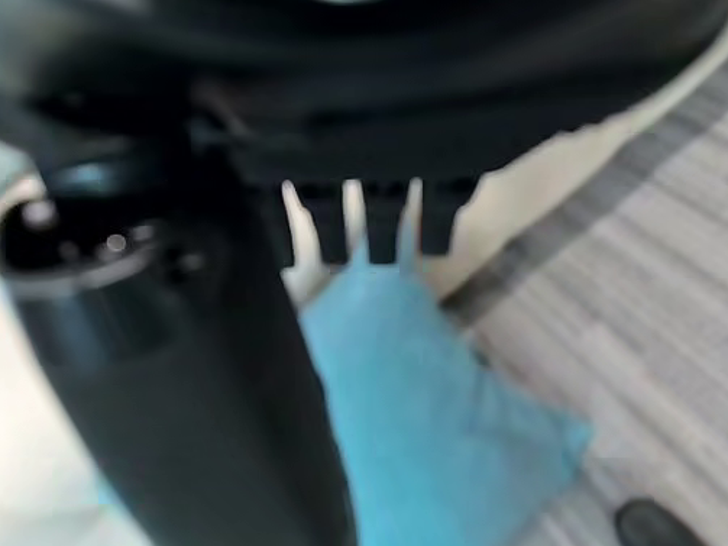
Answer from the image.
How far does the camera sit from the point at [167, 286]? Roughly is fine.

about 0.06 meters

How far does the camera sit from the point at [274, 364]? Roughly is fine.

about 0.07 meters

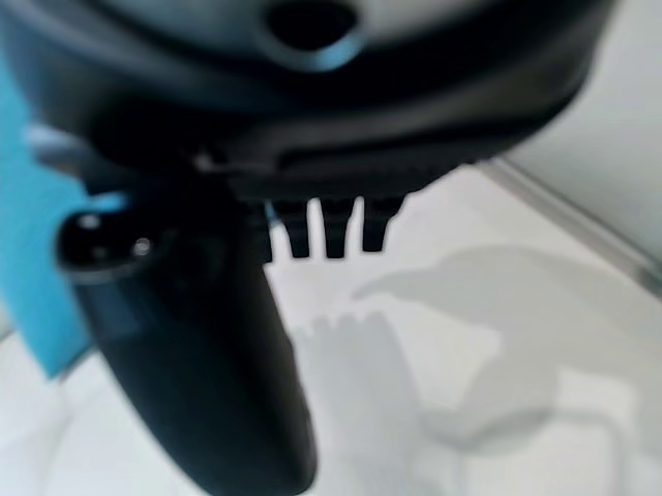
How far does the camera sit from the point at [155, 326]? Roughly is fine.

about 0.05 meters

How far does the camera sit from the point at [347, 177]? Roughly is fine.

about 0.07 meters

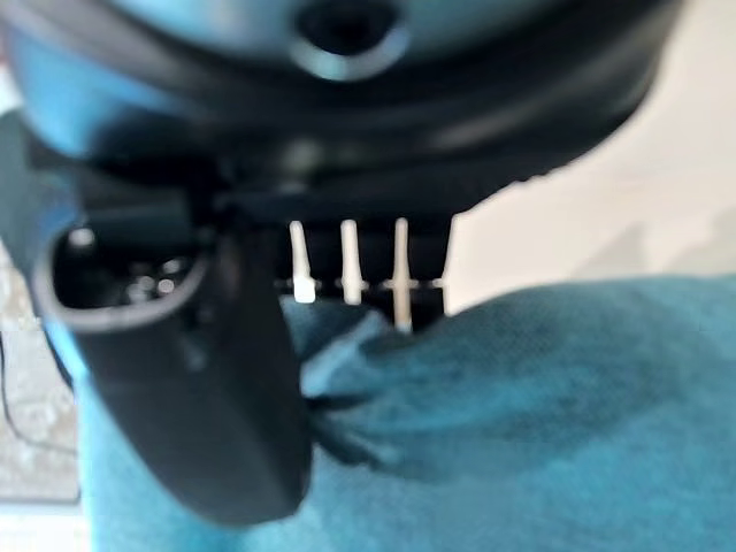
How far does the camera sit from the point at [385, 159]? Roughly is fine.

about 0.06 meters

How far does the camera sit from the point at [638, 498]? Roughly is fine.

about 0.10 meters

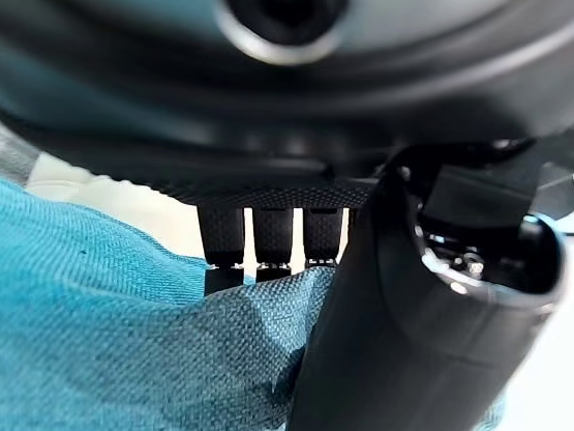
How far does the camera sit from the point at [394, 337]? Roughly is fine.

about 0.06 meters

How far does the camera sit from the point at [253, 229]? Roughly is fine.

about 0.12 meters

